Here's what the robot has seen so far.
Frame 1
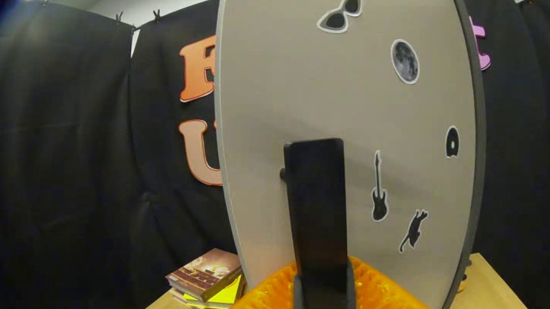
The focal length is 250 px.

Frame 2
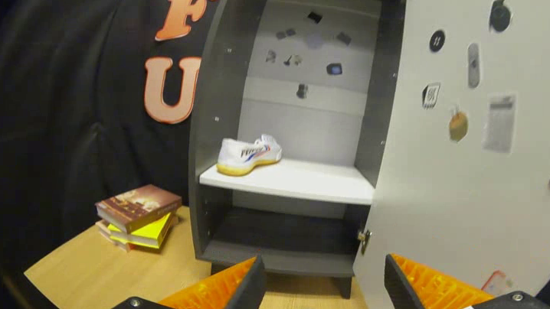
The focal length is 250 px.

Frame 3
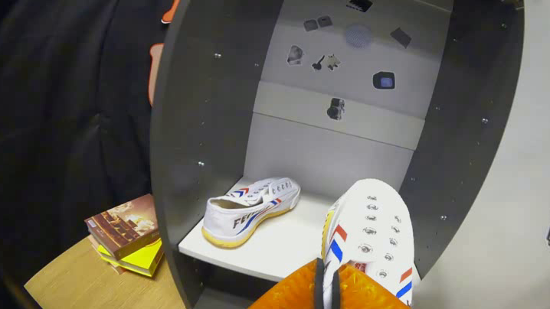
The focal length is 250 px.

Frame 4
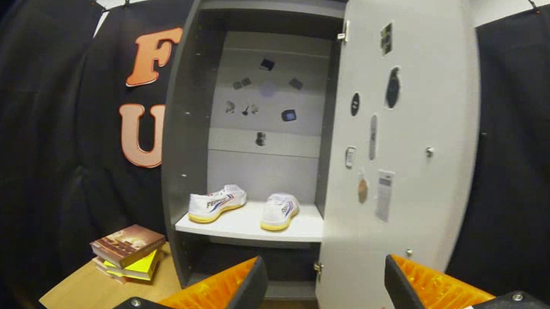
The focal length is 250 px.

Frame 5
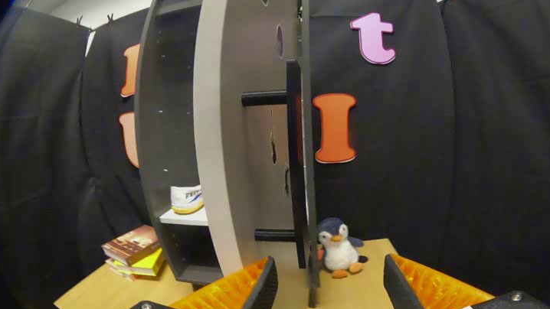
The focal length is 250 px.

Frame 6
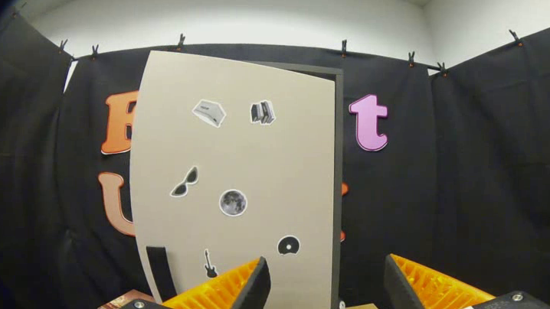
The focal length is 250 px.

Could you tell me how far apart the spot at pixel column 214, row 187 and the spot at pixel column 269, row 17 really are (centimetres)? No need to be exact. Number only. 128
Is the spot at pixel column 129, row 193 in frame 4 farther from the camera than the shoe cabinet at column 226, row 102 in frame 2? yes
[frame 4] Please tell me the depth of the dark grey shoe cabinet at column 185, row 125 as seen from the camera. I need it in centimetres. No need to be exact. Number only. 54
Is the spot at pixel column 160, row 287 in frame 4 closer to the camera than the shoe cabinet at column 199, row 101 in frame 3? no
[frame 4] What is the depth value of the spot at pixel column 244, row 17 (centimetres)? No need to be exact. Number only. 56
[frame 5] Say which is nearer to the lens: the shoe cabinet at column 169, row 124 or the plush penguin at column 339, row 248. shoe cabinet
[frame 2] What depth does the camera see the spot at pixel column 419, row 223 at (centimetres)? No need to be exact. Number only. 26
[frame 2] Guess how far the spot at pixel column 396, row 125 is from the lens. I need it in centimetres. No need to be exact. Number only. 36
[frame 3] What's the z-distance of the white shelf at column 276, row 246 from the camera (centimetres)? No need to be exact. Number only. 32
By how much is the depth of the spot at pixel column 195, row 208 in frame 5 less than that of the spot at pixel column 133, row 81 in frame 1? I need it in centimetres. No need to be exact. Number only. 48
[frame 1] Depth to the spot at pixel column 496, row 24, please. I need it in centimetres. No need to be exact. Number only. 54
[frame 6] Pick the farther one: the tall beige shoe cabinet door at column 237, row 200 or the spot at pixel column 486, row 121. spot at pixel column 486, row 121
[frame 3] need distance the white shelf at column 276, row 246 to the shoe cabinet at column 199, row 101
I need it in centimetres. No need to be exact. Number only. 24
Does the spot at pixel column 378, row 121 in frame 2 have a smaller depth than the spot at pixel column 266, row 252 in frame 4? yes
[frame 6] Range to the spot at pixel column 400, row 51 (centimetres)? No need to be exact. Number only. 130
